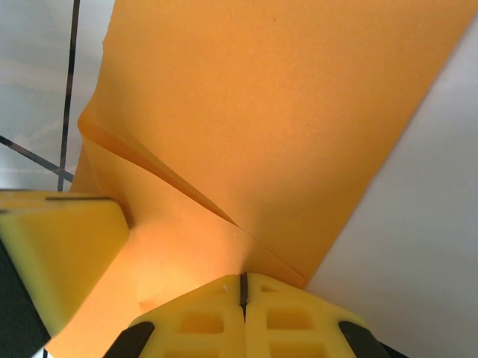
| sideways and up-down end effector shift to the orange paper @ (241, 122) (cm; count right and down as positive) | (0, -5) |
